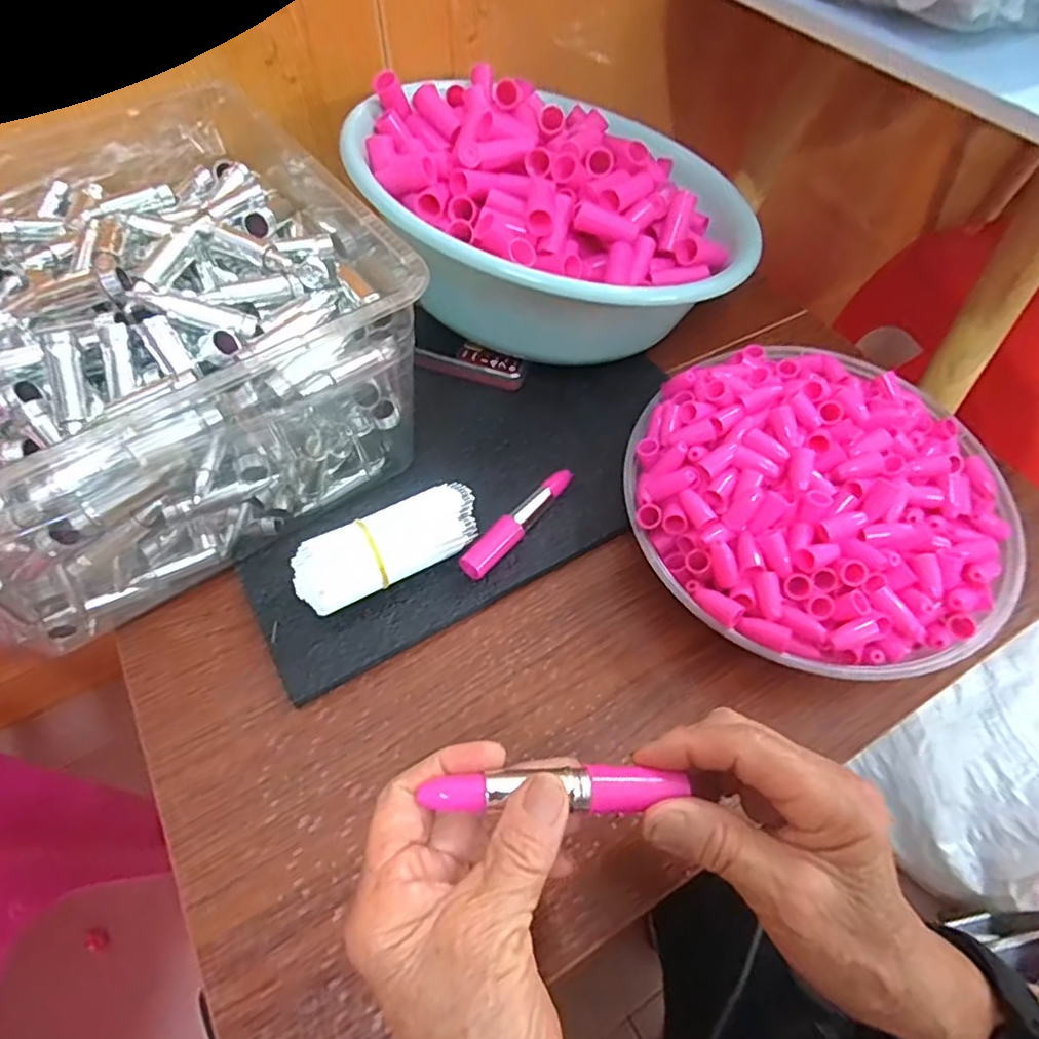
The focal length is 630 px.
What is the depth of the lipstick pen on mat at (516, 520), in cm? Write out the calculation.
Edge pixels: (464, 574), (570, 471)
Actual span ≈ 9.5 cm
Apparent span = √((570 − 464)² + (574 − 471)²) = 148 px
Distance from the camera = focal length × actual span / apparent span = 630 × 9.5 / 148 = 40.4 cm
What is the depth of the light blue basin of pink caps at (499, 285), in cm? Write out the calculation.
Edge pixels: (339, 133), (755, 272)
Actual span ≈ 33.9 cm
Apparent span = √((755 − 339)² + (272 − 133)²) = 439 px
Distance from the camera = focal length × actual span / apparent span = 630 × 33.9 / 439 = 48.6 cm
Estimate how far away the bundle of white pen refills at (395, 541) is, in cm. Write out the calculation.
Edge pixels: (293, 586), (475, 501)
Actual span ≈ 12.0 cm
Apparent span = √((475 − 293)² + (586 − 501)²) = 201 px
Distance from the camera = focal length × actual span / apparent span = 630 × 12.0 / 201 = 37.6 cm
